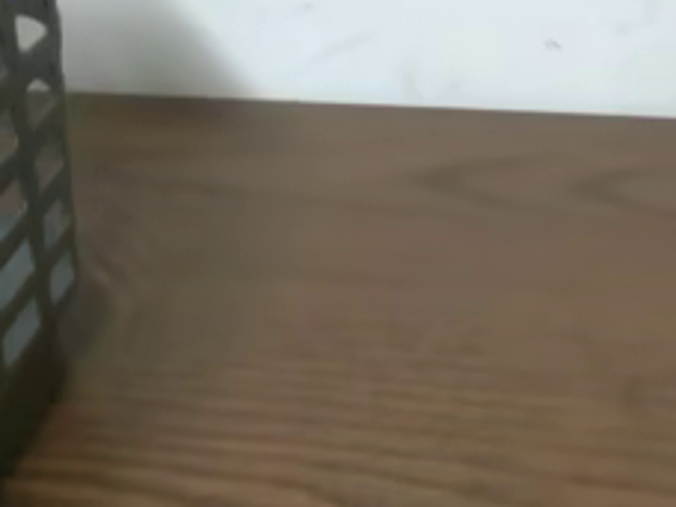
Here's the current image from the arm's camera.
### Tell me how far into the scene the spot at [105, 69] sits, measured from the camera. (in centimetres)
65.8

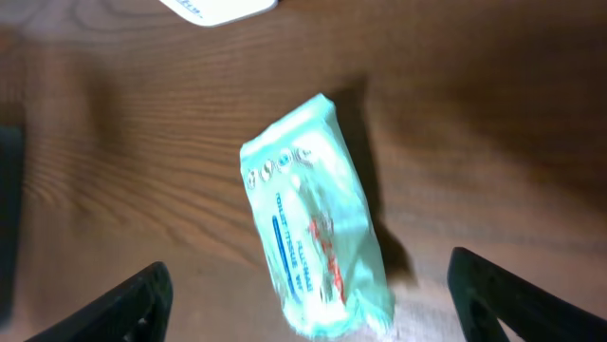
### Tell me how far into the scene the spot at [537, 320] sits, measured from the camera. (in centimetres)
6.1

